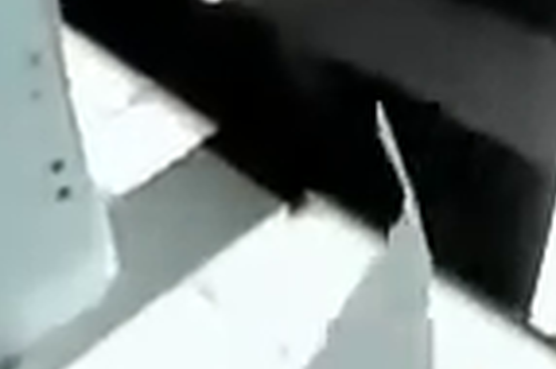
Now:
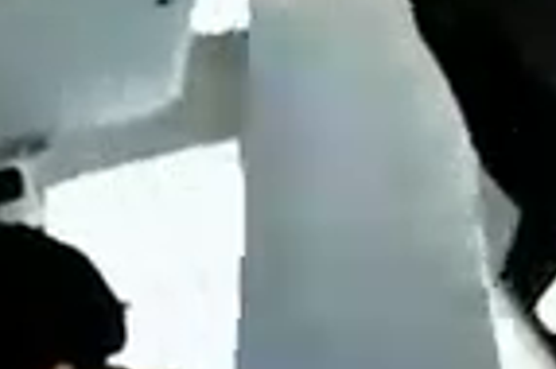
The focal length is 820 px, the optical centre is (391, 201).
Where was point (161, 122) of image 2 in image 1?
[111, 296]
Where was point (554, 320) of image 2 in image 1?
[553, 326]
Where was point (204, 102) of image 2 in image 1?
[144, 261]
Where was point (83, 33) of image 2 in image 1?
[3, 250]
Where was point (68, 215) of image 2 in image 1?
out of view
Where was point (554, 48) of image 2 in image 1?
[443, 75]
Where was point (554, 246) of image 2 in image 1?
[522, 260]
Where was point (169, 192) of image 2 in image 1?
[148, 354]
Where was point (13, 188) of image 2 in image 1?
out of view
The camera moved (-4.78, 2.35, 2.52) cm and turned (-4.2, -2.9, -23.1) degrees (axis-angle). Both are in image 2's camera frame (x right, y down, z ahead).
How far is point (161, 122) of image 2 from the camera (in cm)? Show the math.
In image 1: (111, 296)
Lens distortion: too large to triangulate
Depth ≈ 348.3 cm
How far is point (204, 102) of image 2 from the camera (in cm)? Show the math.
In image 1: (144, 261)
Lens distortion: too large to triangulate
Depth ≈ 363.5 cm
